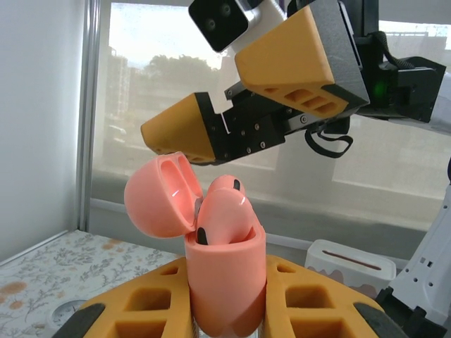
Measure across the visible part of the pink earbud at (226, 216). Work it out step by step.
True size ≈ 1.5 cm
Opposite edges: (198, 216), (255, 216)
Apparent size = 255 - 198 = 57 px
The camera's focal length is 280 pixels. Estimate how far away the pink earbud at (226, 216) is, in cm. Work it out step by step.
Depth = focal length · true size / apparent size = 280 · 1.5 / 57 = 7.4 cm
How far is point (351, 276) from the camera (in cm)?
60.6
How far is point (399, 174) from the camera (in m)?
0.74
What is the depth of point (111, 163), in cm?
86.9
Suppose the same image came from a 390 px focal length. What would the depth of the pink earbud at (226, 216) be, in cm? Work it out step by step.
Depth = focal length · true size / apparent size = 390 · 1.5 / 57 = 10.3 cm
